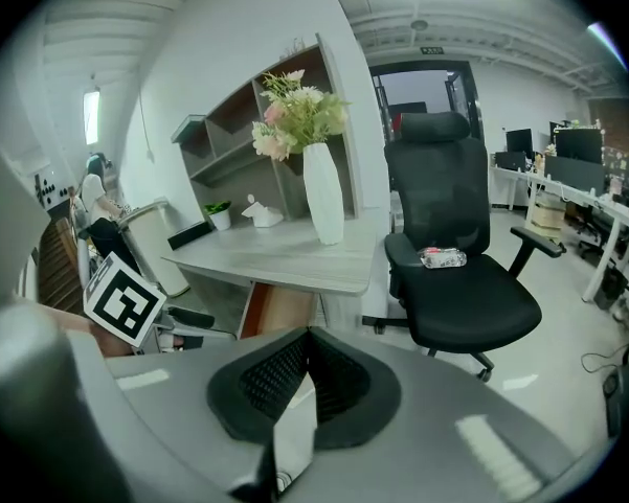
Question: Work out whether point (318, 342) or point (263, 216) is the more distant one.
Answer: point (263, 216)

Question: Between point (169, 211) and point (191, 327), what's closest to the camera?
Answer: point (191, 327)

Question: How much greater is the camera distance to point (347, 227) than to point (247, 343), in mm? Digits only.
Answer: 345

